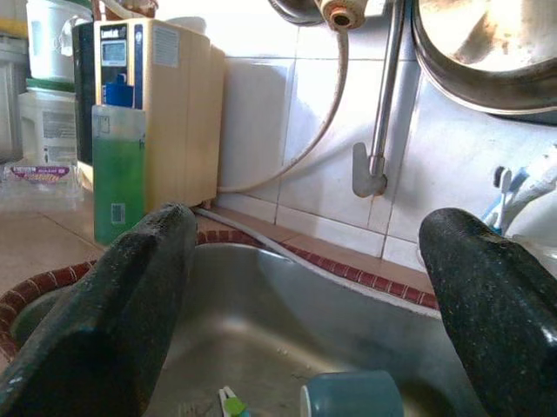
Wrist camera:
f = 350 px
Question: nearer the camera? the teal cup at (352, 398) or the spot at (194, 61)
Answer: the teal cup at (352, 398)

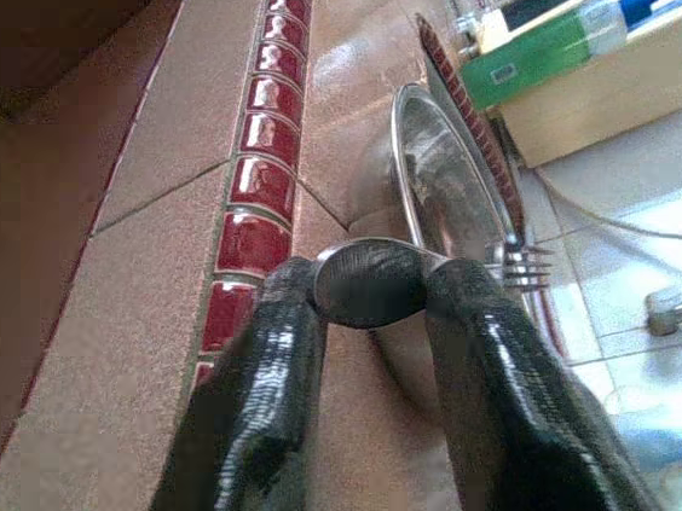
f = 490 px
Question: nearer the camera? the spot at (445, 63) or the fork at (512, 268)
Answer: the fork at (512, 268)

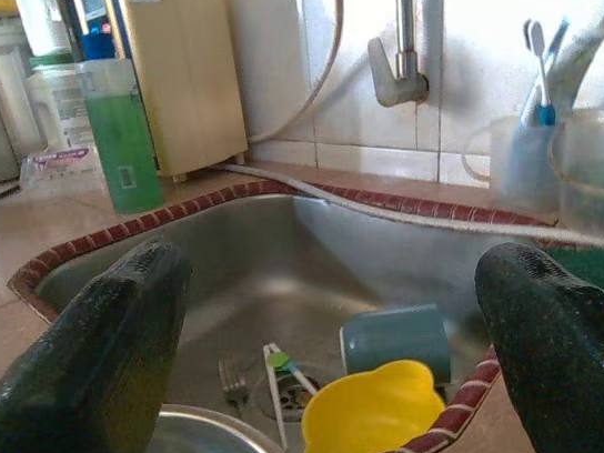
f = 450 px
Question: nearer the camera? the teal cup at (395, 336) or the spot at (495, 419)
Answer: the spot at (495, 419)

